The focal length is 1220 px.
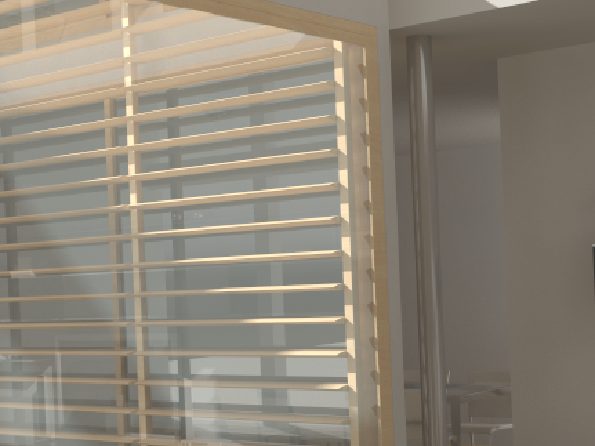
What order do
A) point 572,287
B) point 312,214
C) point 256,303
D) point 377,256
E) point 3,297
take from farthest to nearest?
point 572,287 > point 377,256 > point 312,214 > point 256,303 > point 3,297

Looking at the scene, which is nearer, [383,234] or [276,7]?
[276,7]

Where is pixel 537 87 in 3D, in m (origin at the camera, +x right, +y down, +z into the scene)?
(1.27, -0.71, 6.53)

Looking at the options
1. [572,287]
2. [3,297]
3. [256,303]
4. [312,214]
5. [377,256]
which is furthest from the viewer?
[572,287]

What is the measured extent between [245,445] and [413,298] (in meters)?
6.83

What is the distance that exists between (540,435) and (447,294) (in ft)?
15.9

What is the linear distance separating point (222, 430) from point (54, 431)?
842 mm

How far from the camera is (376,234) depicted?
5.61 m

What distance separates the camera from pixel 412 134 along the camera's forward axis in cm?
594

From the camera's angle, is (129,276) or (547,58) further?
(547,58)

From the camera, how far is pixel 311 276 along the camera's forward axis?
17.1 feet

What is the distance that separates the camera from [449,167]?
445 inches

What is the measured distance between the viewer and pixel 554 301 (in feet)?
21.1

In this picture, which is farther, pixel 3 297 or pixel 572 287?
pixel 572 287

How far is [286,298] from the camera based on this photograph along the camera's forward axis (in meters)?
5.08

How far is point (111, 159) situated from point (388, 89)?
181 cm

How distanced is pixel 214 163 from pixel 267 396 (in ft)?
3.18

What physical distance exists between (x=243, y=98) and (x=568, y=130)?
2.19m

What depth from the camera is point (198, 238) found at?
15.4ft

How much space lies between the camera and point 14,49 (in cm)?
407

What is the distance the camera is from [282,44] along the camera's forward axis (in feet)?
17.0

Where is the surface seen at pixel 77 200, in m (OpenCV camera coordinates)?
(-0.76, -0.08, 4.23)

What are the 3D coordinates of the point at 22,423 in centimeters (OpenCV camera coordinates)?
(-90, 66, 398)
